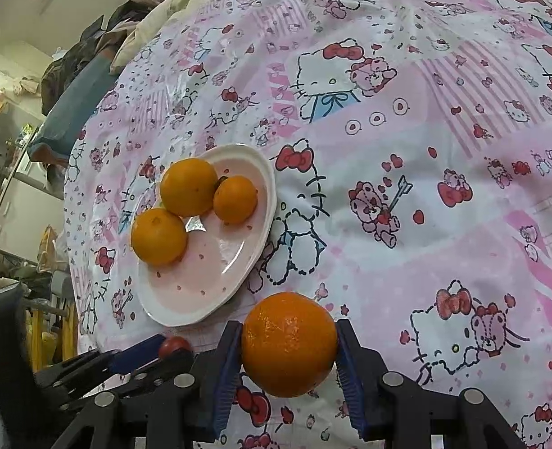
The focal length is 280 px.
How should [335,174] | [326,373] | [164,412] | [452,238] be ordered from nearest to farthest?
[164,412]
[326,373]
[452,238]
[335,174]

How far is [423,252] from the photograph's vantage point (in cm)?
16.8

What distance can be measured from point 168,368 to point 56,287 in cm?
204.1

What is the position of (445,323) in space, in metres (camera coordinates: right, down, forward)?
(0.098, 0.055, 0.132)

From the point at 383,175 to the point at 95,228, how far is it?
44.2 centimetres

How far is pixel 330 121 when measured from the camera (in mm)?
240

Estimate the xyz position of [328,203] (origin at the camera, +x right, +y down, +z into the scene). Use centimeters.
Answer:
(4.2, -1.7, 21.8)

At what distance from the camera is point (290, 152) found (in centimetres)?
25.4

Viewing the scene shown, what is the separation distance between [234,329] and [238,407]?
13.6cm

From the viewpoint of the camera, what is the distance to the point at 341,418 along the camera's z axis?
141mm

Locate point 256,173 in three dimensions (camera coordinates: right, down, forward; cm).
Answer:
(-1.9, -4.9, 26.5)

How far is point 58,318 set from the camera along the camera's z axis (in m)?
1.550

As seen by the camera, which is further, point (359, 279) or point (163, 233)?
point (163, 233)

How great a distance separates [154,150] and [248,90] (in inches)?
7.46

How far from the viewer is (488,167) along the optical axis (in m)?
0.153

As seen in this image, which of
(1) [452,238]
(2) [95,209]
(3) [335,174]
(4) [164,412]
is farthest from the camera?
(2) [95,209]

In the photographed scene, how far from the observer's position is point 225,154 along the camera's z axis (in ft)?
0.981

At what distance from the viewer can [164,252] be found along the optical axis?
0.270 metres

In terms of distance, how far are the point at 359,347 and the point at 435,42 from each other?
0.881 feet

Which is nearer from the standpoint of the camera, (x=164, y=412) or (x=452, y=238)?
(x=164, y=412)

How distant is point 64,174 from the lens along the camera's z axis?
72.3 cm

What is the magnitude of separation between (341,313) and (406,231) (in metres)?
0.073

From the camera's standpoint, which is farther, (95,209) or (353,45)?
(95,209)
